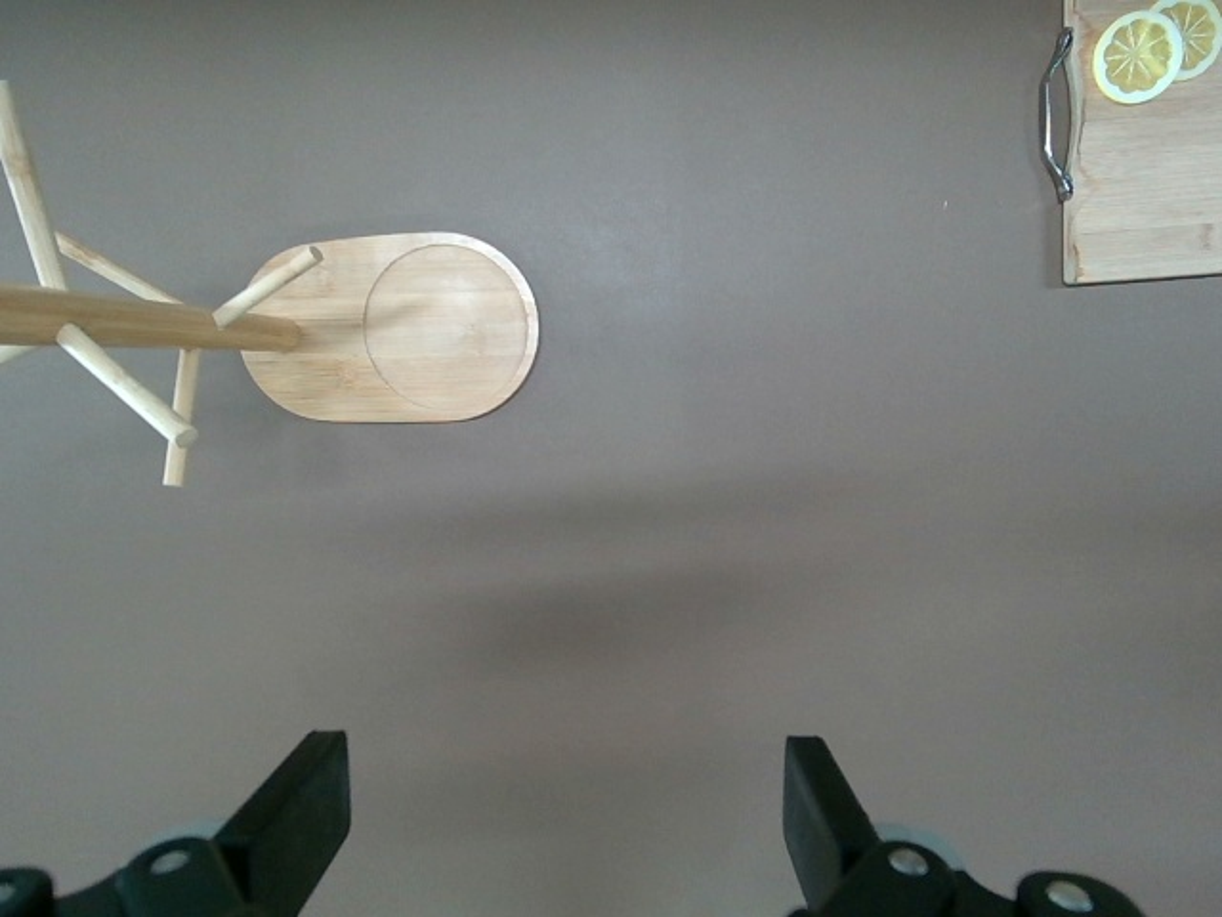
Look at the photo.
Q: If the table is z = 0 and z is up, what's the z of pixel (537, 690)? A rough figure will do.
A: 0 cm
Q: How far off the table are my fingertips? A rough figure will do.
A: 40 cm
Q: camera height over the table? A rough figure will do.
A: 56 cm
